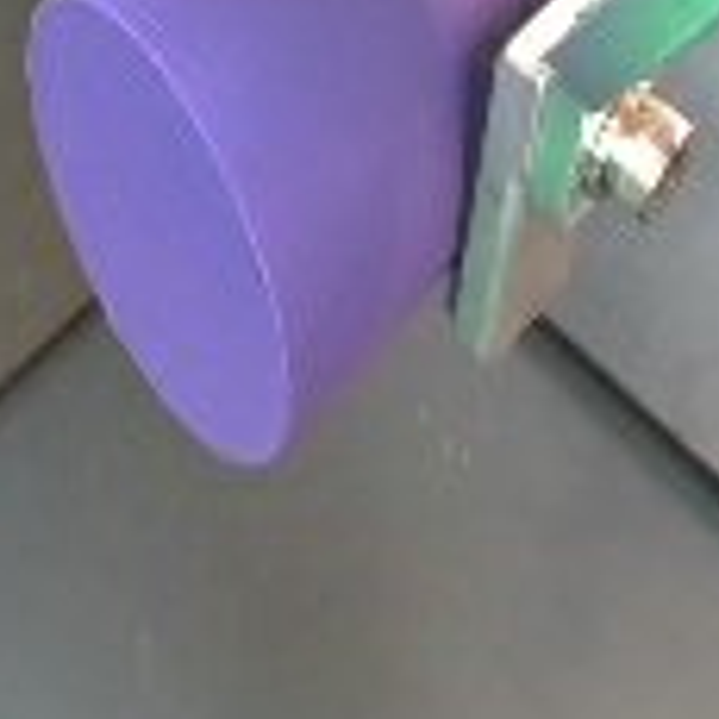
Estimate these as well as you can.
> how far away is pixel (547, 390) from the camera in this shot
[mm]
381
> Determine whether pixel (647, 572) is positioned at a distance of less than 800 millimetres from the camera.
Yep.
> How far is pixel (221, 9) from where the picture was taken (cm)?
11.6
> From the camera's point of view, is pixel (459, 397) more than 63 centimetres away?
Nope.
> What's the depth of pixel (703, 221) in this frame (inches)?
14.3
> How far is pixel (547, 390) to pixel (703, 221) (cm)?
7.3
